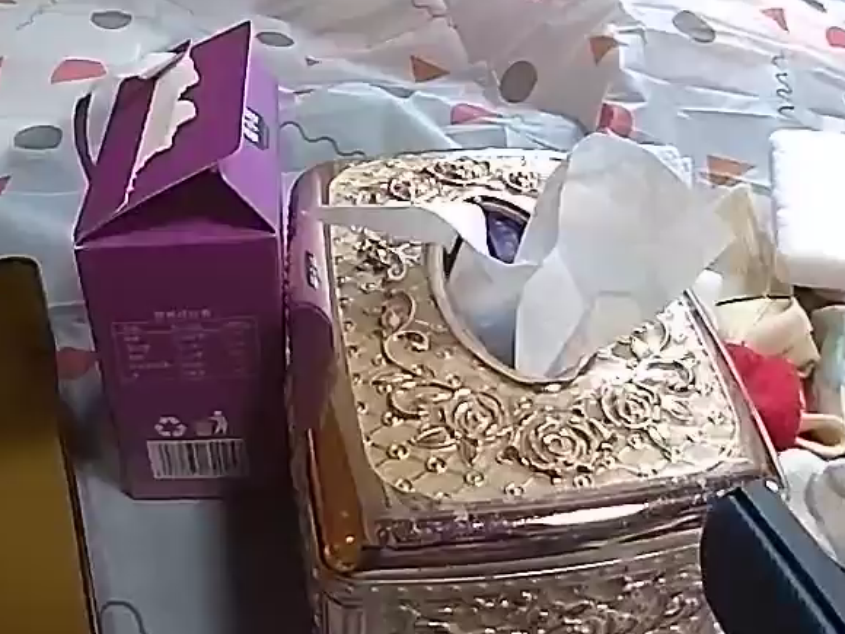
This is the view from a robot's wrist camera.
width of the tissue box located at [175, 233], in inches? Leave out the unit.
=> 2
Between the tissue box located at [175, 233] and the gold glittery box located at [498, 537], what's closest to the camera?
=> gold glittery box
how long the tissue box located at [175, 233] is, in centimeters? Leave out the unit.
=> 15
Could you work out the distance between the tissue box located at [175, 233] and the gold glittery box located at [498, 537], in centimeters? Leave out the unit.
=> 12
